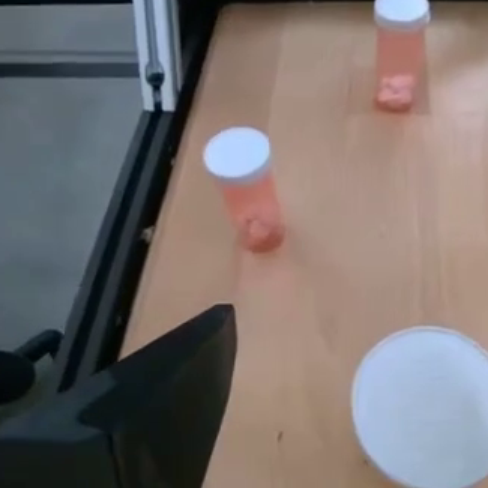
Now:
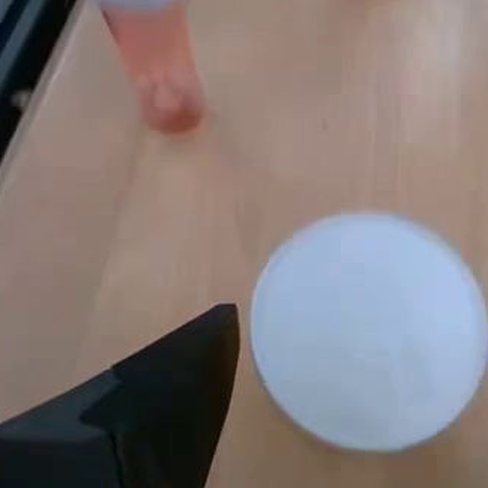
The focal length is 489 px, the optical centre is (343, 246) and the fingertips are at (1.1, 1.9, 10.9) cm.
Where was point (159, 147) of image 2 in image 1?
[252, 265]
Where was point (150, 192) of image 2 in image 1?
[250, 302]
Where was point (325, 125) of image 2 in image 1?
[378, 234]
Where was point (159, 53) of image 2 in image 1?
[254, 201]
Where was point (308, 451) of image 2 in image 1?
out of view
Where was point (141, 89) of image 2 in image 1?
[239, 223]
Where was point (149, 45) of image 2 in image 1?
[247, 199]
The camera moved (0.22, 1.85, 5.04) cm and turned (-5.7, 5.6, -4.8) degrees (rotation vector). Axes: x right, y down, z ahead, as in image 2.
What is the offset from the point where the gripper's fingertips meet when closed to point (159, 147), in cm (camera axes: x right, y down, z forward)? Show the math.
Same point in image 1: (252, 265)
Lens distortion: small
Corrected for the turn = (252, 265) rotated by (5.7, -5.6, 4.8) degrees = (202, 206)
Disparity in y = 206 − 147 = 59 px
Pixels from centre = 206 − 246 = -40 px
Depth = (focal length × move down − pixels from centre × move ahead) ÷ disparity = (489 × 1.85 − (-40) × 5.04) ÷ 59 = (904.65 − (-201.6)) ÷ 59 = 1106.25 ÷ 59 = 18.8 cm
Right of the camera = (x − centre x) × depth ÷ focal length = (159 − 343) × 18.8 ÷ 489 = -7.1 cm
Down from the camera = (y − centre y) × depth ÷ focal length = (147 − 246) × 18.8 ÷ 489 = -3.8 cm
From the fingertips = (right, down, depth) − fingertips = (-7.1, -3.8, 18.8) − (1.1, 1.9, 10.9) = (-8.2, -5.7, 7.9) cm
Is that point where the fingertips would close? no
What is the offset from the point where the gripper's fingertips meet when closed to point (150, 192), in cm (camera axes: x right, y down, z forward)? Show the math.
Same point in image 1: (250, 302)
Lens distortion: small
Corrected for the turn = (250, 302) rotated by (5.7, -5.6, 4.8) degrees = (198, 244)
Disparity in y = 244 − 192 = 52 px
Pixels from centre = 244 − 246 = -2 px
Depth = (focal length × move down − pixels from centre × move ahead) ÷ disparity = (489 × 1.85 − (-2) × 5.04) ÷ 52 = (904.65 − (-10.08)) ÷ 52 = 914.73 ÷ 52 = 17.6 cm
Right of the camera = (x − centre x) × depth ÷ focal length = (150 − 343) × 17.6 ÷ 489 = -6.9 cm
Down from the camera = (y − centre y) × depth ÷ focal length = (192 − 246) × 17.6 ÷ 489 = -1.9 cm
From the fingertips = (right, down, depth) − fingertips = (-6.9, -1.9, 17.6) − (1.1, 1.9, 10.9) = (-8.0, -3.8, 6.7) cm
Is that point where the fingertips would close? no
